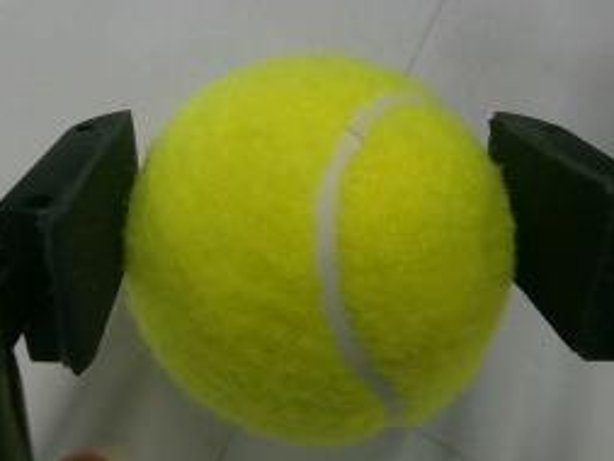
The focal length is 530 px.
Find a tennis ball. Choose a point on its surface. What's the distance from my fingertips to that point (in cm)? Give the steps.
Where the fingertips would meet: at (299, 171), depth ≈ 10.8 cm
Tennis ball: at (321, 222), depth ≈ 5.9 cm
Forward = object depth - fingertip depth = 5.9 - 10.8 = -4.9 cm
Right of the fingertips ≈ 0.0 cm
Down from the fingertips ≈ 0.8 cm
Total distance = sqrt(forward^2 + right^2 + down^2) = sqrt((-4.9)^2 + 0.0^2 + 0.8^2) = 5.0 cm
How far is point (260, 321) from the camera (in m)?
0.061
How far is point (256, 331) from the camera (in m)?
0.062
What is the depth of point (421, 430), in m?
0.123
